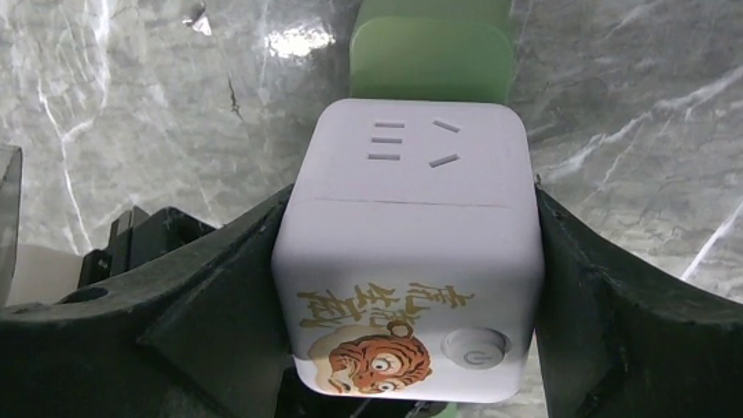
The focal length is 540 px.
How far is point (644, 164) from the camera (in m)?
0.19
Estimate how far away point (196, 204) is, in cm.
26.9
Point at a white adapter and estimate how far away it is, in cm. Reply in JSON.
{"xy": [406, 264], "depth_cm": 10.9}
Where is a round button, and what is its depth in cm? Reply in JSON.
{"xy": [476, 348], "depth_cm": 11.9}
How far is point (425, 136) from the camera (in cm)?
13.5
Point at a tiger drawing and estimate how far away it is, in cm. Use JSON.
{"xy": [388, 360], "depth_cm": 12.3}
